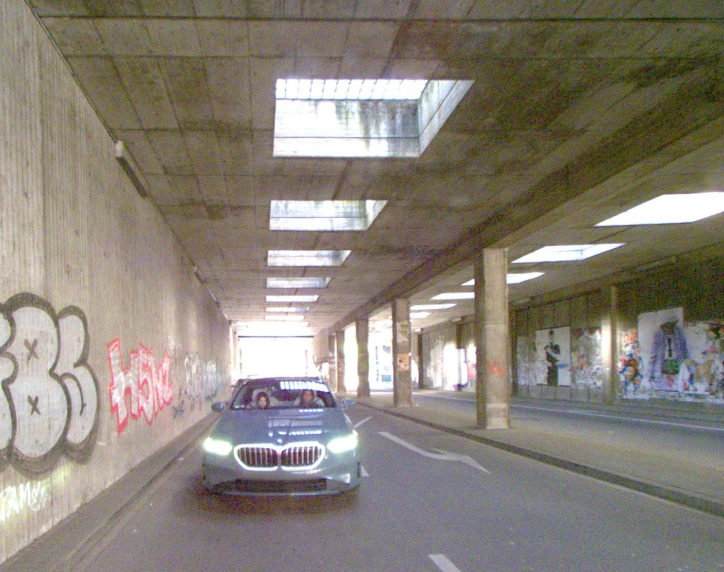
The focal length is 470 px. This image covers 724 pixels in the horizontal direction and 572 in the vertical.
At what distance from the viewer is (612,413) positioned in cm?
1768

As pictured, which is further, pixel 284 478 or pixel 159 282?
pixel 159 282

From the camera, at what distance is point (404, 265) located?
1526cm

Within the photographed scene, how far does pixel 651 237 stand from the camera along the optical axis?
46.4 feet

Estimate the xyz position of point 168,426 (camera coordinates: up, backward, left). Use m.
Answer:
(-2.98, -9.24, 4.23)

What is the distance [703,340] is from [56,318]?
18.0 meters

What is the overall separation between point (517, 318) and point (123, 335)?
2346 centimetres

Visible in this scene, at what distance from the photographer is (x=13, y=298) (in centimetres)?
353

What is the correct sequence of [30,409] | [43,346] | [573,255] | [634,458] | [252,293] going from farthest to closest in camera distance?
[252,293] → [573,255] → [634,458] → [43,346] → [30,409]

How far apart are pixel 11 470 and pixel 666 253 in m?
17.8

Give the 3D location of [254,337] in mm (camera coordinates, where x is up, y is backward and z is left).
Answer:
(-4863, -44231, 10736)

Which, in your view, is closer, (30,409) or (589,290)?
(30,409)

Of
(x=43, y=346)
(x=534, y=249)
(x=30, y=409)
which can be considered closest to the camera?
(x=30, y=409)

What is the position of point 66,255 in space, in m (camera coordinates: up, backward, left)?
(0.38, -4.76, 3.27)

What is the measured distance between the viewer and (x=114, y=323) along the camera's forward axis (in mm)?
6157

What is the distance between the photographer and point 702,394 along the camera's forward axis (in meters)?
16.3

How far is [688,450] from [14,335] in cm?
1137

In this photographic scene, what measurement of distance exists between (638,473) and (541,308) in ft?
60.4

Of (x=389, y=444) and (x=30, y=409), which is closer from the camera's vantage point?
(x=30, y=409)

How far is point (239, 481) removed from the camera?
448cm

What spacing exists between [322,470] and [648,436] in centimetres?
1017

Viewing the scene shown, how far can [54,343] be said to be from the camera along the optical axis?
4.22 metres

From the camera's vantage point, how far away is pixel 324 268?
15.2 metres
